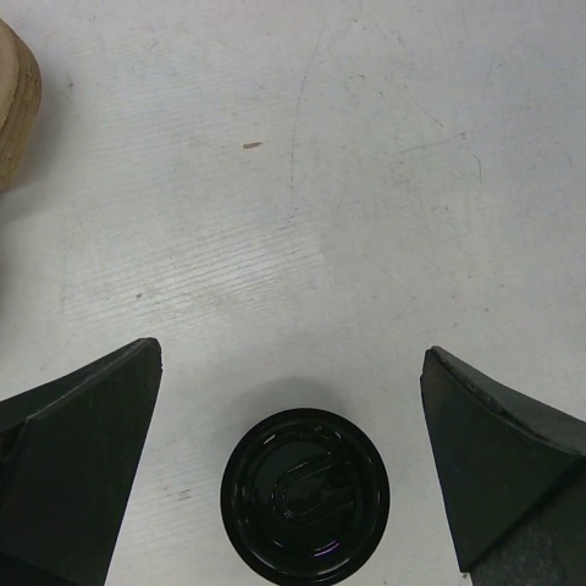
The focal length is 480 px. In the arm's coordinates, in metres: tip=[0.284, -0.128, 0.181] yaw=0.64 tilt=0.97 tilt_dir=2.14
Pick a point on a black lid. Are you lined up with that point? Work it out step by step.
Black lid: pixel (305, 485)
Spot straight below the gripper: (275, 344)
Error right in the image: about 0.017 m
Error up in the image: about -0.078 m
Image right, in the arm's axes = (cos(yaw), sin(yaw)) = (cos(0.64), sin(0.64)) = (0.802, 0.597)
Image up, in the arm's axes = (-sin(yaw), cos(yaw)) = (-0.597, 0.802)
Move = error right * image right + error up * image up = 0.017 * (0.802, 0.597) + (-0.078) * (-0.597, 0.802) = (0.060, -0.052) m
New position = tip + move = (0.284, -0.128) + (0.060, -0.052) = (0.344, -0.180) m
Length of the move = sqrt(0.060^2 + (-0.052)^2) = 0.079 m
Lined up (within 0.02 m)? 0.079 >= 0.02, so no
